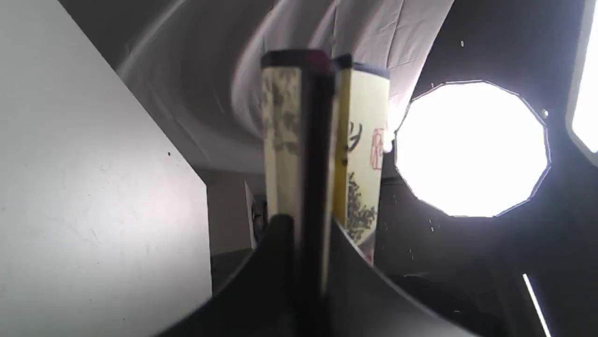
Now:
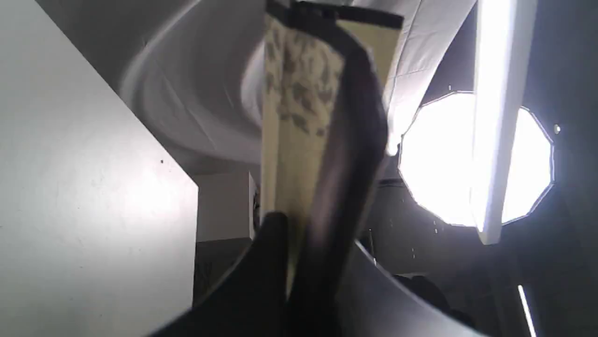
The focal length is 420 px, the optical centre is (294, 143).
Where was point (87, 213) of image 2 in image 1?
[98, 201]
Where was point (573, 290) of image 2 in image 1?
[577, 273]
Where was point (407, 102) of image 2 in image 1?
[399, 96]
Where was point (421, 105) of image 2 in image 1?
[412, 99]
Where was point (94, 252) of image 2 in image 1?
[110, 247]
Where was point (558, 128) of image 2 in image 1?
[546, 112]
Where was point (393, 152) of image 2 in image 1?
[388, 149]
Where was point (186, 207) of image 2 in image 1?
[196, 204]
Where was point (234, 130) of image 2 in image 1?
[226, 139]
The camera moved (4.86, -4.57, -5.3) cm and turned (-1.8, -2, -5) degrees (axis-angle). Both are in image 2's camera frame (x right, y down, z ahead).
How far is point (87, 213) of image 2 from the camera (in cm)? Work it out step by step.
In image 1: (98, 201)
Lens distortion: small
Corrected for the turn = (98, 201) rotated by (1.8, 2, 5) degrees = (113, 171)
Disparity in y = 171 - 213 = -42 px
Pixels from centre = 171 - 143 = 28 px
Depth = (focal length * move down - pixels from centre * move ahead) / disparity = (420 * (-4.57) - 28 * (-5.3)) / (-42) = (-1919.4 - (-148.4)) / (-42) = -1771 / (-42) = 42.2 cm
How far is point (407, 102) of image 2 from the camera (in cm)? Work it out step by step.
In image 1: (399, 96)
Lens distortion: small
Corrected for the turn = (399, 96) rotated by (1.8, 2, 5) degrees = (419, 92)
Disparity in x = 419 - 407 = 12 px
Pixels from centre = 419 - 294 = 125 px
Depth = (focal length * move right - pixels from centre * move ahead) / disparity = (420 * 4.86 - 125 * (-5.3)) / 12 = (2041.2 - (-662.5)) / 12 = 2703.7 / 12 = 225.3 cm
